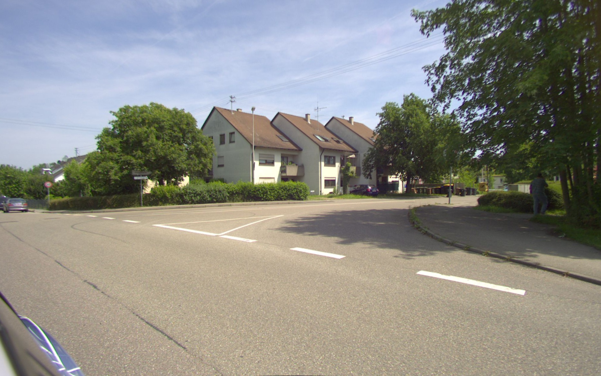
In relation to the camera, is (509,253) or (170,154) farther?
(170,154)

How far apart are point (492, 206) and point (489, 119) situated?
6.18m

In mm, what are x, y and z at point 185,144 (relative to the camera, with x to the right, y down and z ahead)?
(-11636, -4292, 32901)

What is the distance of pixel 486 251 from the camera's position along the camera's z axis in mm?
6723

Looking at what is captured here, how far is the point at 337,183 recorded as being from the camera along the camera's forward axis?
41828 mm

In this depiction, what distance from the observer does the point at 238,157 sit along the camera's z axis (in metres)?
37.0

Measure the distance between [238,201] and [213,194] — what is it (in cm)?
225

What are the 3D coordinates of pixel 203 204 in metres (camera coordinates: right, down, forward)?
(-8.03, 1.44, 27.05)

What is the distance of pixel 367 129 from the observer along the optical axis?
169 ft

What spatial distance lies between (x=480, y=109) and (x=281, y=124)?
33330 mm

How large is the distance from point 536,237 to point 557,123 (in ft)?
10.2

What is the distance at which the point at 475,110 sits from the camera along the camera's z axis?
11943mm

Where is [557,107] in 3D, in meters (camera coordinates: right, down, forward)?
(7.64, -2.27, 9.14)

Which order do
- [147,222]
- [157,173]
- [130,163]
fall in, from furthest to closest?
[130,163], [157,173], [147,222]

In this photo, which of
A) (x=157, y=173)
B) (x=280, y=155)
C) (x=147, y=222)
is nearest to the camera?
(x=147, y=222)

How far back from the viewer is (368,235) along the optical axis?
9.37 meters

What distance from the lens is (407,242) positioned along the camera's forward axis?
8.08 meters

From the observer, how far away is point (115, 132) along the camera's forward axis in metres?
28.1

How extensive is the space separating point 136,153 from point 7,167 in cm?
6126

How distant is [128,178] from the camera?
2655cm

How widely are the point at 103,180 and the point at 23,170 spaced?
62.6 metres

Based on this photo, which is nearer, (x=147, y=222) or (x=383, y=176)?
(x=147, y=222)

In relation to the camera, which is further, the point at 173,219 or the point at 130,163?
the point at 130,163
